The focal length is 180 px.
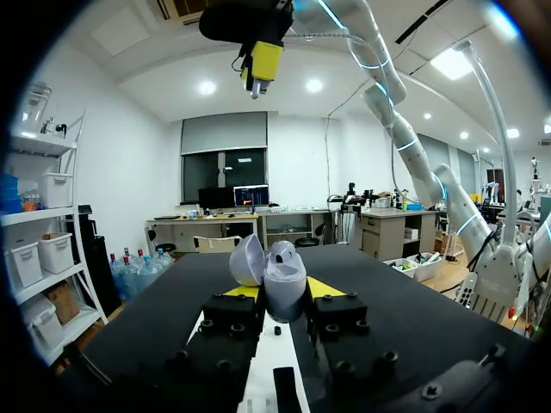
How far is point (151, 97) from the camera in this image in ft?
5.353

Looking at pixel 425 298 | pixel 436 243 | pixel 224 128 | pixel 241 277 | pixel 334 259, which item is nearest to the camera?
pixel 241 277

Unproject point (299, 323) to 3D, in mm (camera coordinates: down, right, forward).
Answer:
(191, 26, 262)

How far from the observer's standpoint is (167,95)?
174.5 cm

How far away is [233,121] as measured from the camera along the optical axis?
2.766m

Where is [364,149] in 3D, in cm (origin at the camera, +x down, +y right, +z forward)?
(-105.9, 140.1, 280.7)

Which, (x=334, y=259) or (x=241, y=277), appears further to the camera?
(x=334, y=259)

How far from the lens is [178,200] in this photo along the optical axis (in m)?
2.753

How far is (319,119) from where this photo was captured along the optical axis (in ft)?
9.430

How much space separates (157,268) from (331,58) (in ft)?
9.109

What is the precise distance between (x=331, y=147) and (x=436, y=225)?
2079mm

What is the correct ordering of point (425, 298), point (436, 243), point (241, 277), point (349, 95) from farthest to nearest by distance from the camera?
point (349, 95), point (436, 243), point (425, 298), point (241, 277)

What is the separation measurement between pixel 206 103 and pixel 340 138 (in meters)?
2.315

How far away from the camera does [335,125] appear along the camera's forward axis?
2900 mm

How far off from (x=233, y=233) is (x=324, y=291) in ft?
8.135

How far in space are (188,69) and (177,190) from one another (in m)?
2.005

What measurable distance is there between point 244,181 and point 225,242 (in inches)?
64.48

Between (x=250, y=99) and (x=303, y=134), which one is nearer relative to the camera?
(x=250, y=99)

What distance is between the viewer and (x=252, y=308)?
77 millimetres

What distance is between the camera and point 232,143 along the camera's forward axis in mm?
2794

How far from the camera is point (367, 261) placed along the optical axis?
0.509 metres

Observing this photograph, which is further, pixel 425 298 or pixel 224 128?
pixel 224 128

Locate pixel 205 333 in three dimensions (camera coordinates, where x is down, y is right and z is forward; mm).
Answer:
(55, -35, 61)
